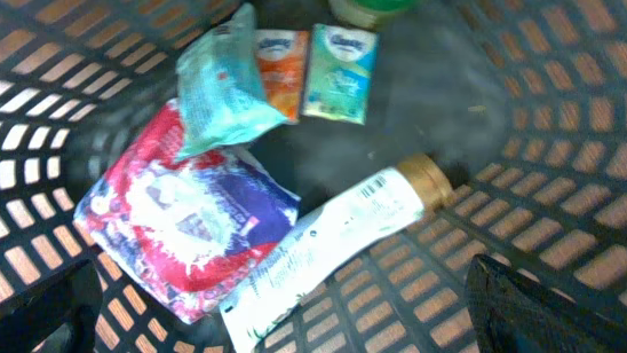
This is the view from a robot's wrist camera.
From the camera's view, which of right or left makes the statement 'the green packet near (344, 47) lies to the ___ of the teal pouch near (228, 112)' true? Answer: Right
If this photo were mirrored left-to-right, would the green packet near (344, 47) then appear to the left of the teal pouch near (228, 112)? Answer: Yes
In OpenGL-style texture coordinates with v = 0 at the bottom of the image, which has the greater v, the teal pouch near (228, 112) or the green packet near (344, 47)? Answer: The green packet
